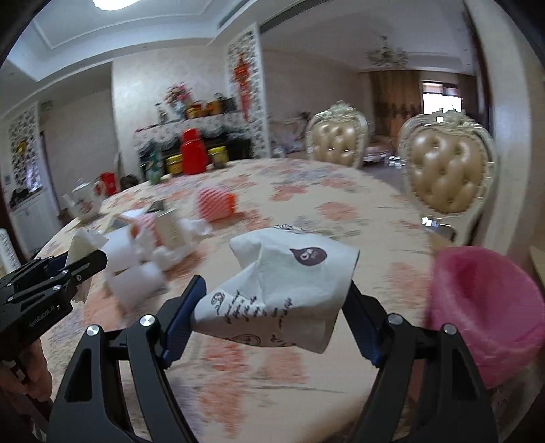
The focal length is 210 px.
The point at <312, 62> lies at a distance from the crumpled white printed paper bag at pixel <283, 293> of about 4952 mm.
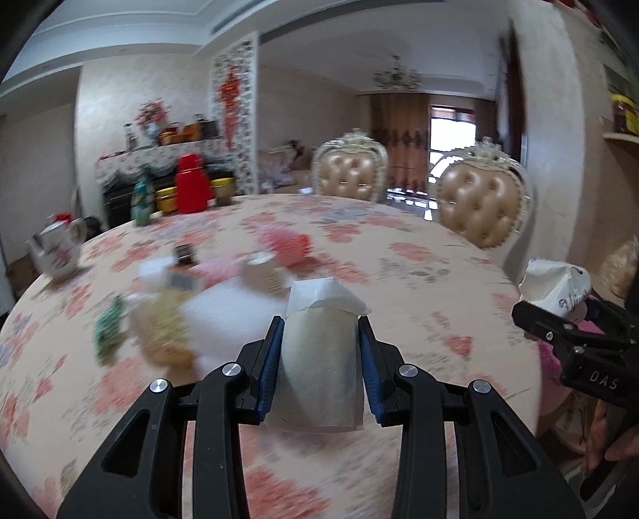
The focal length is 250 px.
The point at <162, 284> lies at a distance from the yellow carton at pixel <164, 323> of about 45 mm.
